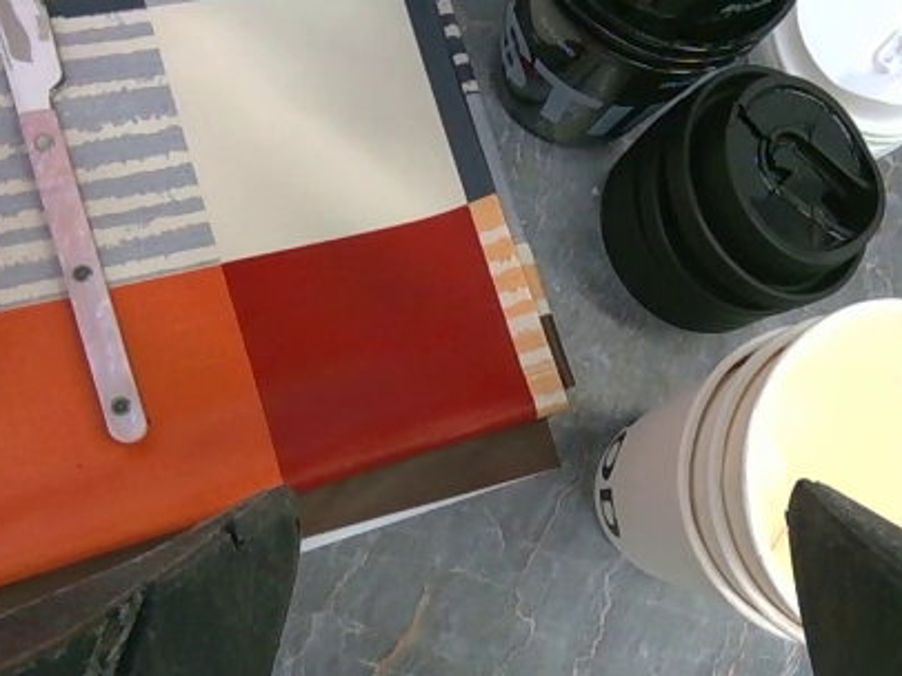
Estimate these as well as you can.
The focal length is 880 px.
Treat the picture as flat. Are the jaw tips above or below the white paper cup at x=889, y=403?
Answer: Below
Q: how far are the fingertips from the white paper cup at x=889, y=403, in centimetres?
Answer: 13.0 centimetres
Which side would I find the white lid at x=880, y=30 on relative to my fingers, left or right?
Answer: Right
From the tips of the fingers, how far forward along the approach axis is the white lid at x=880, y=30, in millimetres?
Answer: 269 millimetres
